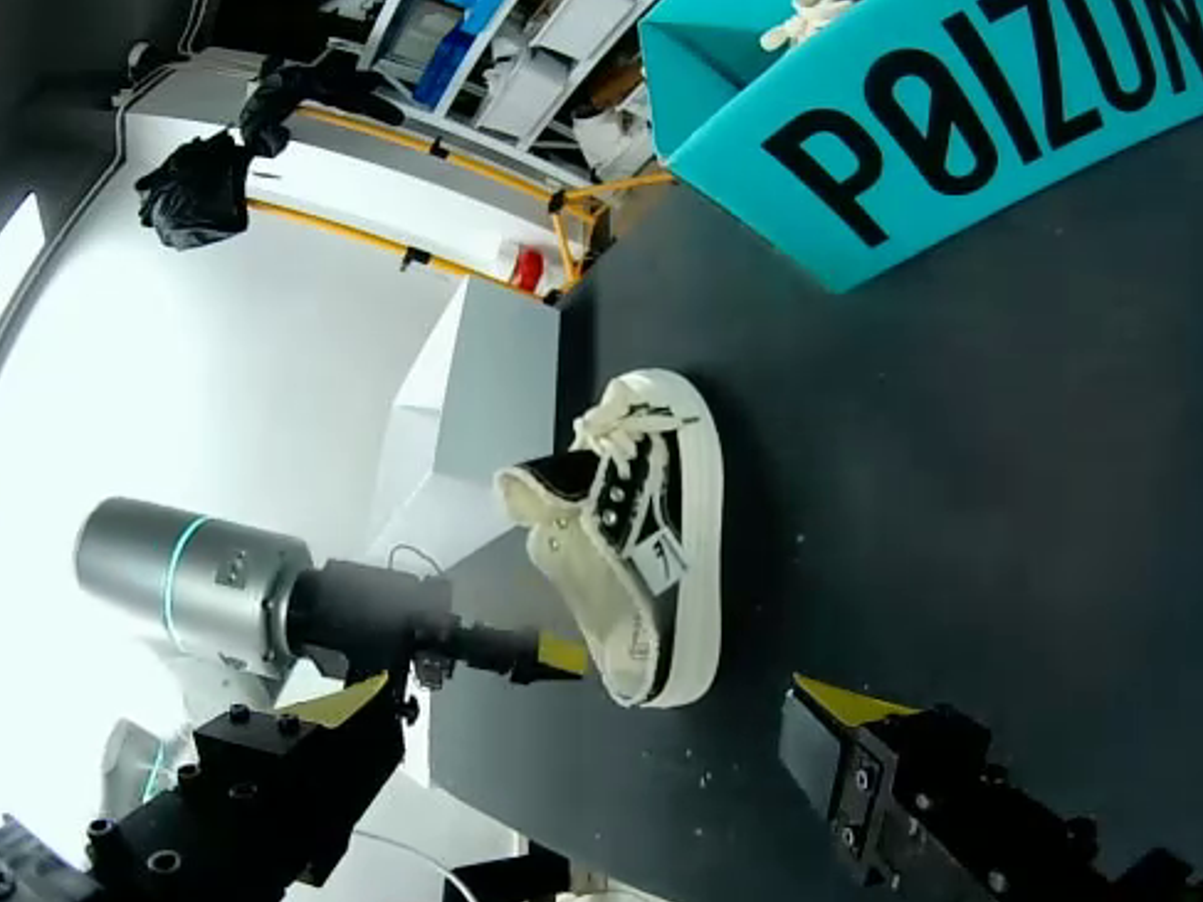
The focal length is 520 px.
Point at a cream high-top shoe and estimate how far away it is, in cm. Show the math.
Pixel: (643, 537)
Endpoints: (555, 589), (721, 507)
Span in pixels = √((721 - 555)² + (589 - 507)²) = 185 px
True span ≈ 12.6 cm
Depth = focal length · true span / span in pixels = 520 · 12.6 / 185 = 35.4 cm
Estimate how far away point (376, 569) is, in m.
0.306
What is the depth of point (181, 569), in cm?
24.7
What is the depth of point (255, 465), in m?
1.546
